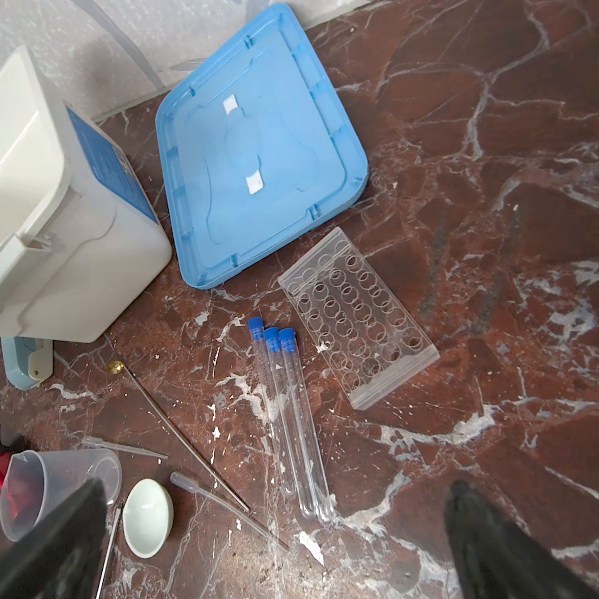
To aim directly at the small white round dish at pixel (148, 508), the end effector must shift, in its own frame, down.
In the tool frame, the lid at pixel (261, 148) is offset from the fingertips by 1 centimetre to the left, 6 centimetres up and 40 centimetres forward.
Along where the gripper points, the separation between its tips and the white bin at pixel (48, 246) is 25 centimetres.
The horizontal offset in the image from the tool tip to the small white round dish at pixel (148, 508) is 13 centimetres to the left.
